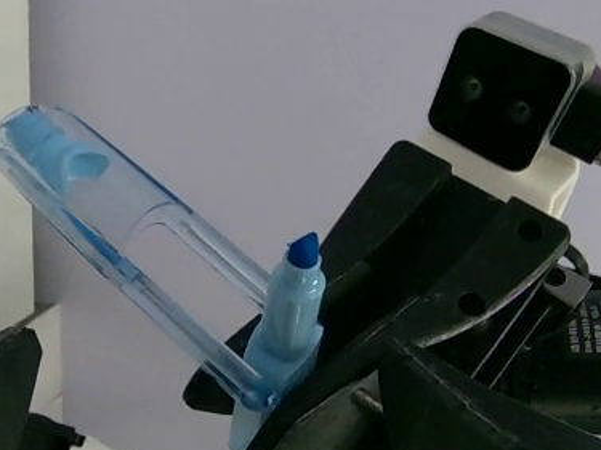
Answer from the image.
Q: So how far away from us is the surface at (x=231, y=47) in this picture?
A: Depth: 71.2 cm.
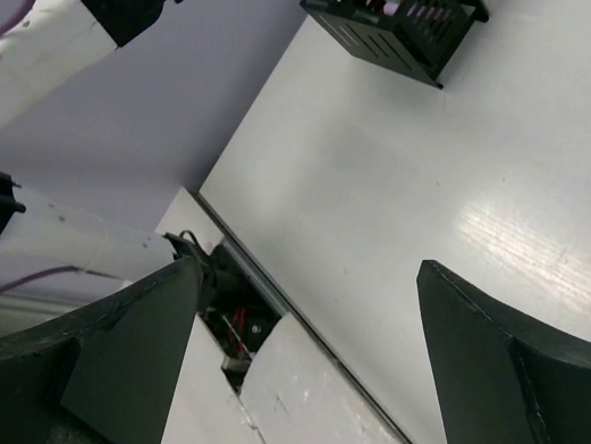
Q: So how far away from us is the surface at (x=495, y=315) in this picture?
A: Depth: 9.3 cm.
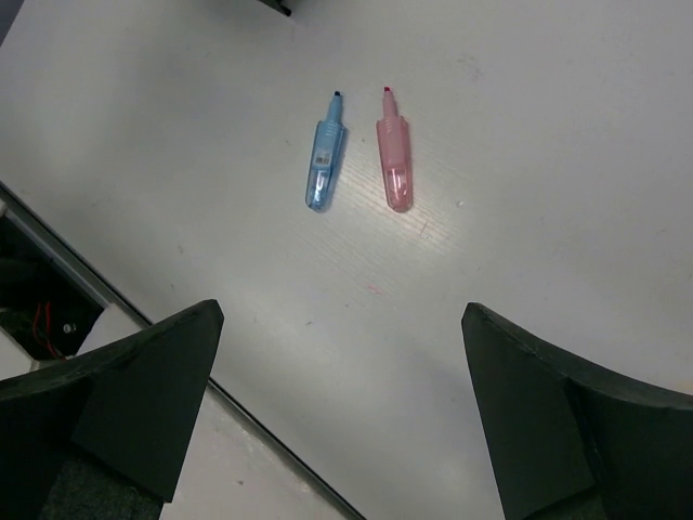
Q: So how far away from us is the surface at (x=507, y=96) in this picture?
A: Depth: 36.4 cm.
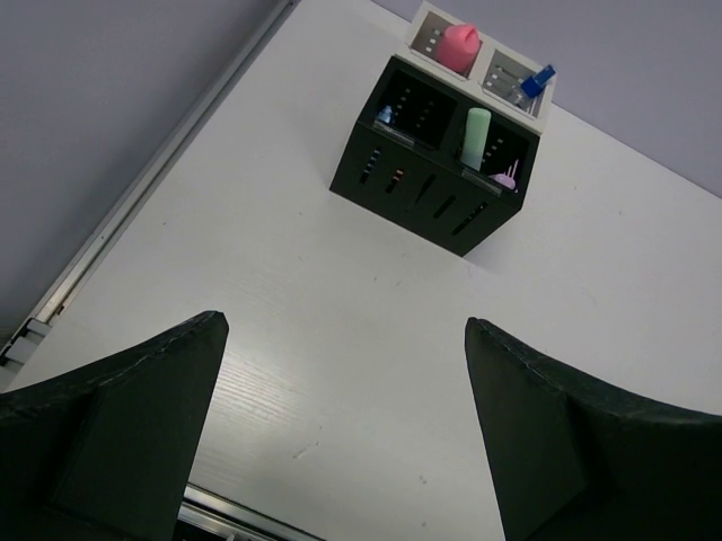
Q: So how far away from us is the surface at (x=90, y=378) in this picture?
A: Depth: 8.8 cm.
